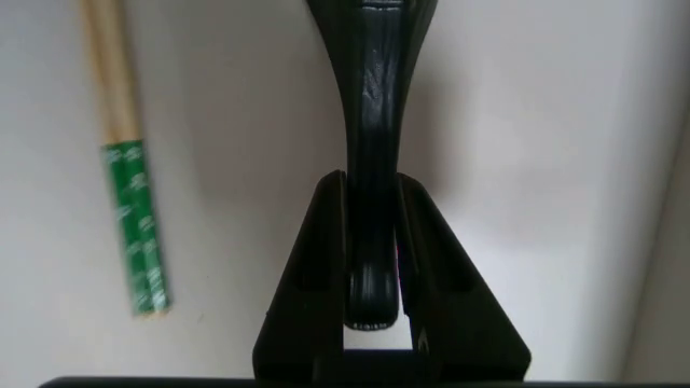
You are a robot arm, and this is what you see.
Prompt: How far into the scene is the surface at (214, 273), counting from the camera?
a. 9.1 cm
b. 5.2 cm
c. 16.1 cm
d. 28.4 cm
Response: c. 16.1 cm

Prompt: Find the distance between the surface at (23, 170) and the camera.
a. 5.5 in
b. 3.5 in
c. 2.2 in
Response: a. 5.5 in

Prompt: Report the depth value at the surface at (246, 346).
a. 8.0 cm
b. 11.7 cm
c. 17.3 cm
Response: c. 17.3 cm

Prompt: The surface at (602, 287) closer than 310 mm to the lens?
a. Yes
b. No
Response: a. Yes

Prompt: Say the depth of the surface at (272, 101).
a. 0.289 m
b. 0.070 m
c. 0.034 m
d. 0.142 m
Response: d. 0.142 m

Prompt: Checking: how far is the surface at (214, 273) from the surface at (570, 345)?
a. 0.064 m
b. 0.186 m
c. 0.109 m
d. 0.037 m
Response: b. 0.186 m

